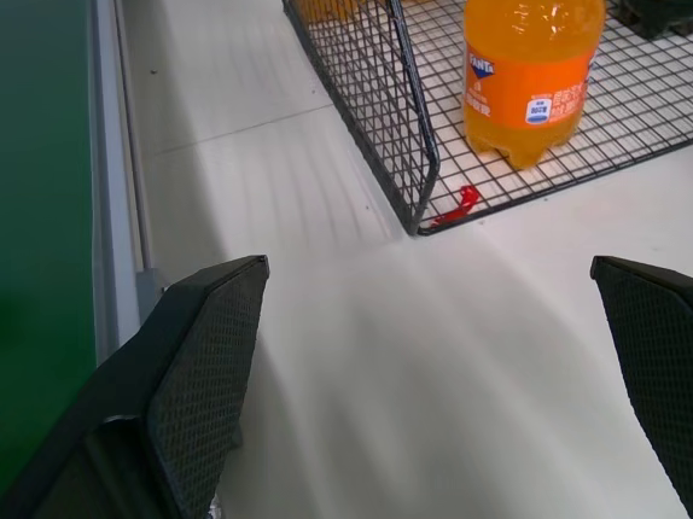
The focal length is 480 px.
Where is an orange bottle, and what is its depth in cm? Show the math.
Pixel: (531, 48)
Endpoints: (464, 50), (593, 56)
Apparent size = √((593 − 464)² + (56 − 50)²) = 129 px
True size ≈ 5.6 cm
Depth = focal length × true size ÷ apparent size = 480 × 5.6 ÷ 129 = 20.8 cm
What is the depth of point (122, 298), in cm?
13.5
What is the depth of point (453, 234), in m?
0.23
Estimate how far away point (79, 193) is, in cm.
16.2
